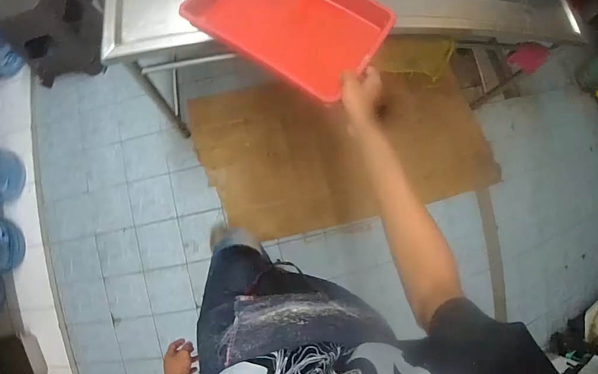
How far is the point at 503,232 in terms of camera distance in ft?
5.48

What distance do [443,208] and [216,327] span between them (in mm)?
1498

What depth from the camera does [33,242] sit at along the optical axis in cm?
132.4

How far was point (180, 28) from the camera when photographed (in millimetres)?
778

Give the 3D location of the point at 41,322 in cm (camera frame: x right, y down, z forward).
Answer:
(-115.9, 65.9, 129.4)

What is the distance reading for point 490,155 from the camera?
1.78 m

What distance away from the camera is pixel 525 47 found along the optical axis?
109.6 centimetres

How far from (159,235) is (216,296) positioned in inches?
37.41

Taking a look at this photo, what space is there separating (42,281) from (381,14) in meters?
1.69

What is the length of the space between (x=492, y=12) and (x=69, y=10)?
1.78 metres

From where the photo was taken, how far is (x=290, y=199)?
1.67 m

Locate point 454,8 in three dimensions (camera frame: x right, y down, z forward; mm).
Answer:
(455, -475, 859)

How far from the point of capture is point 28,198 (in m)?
1.38

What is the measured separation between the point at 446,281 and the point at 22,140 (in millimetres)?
1895

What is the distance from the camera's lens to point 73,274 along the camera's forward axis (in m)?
1.42

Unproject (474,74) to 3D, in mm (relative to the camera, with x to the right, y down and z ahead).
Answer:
(909, -544, 1624)

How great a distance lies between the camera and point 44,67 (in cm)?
147.6

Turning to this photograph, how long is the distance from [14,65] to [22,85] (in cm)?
13.1
